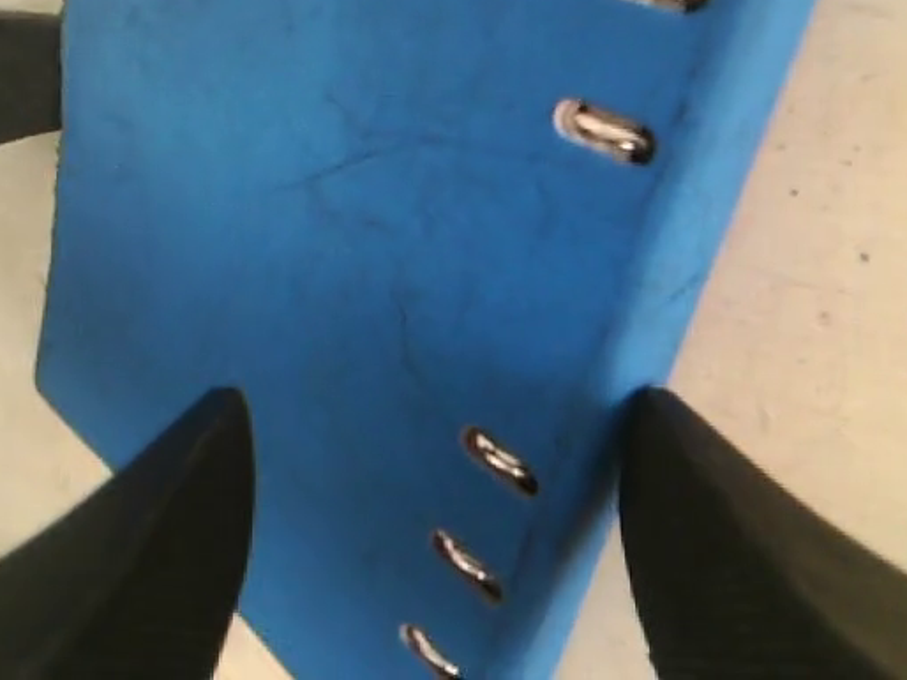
depth of the thin blue cover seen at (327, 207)	13.8 cm
left or right from the gripper to the thin blue cover	Left
Tool tip up/down in camera frame to the thin blue cover	Up
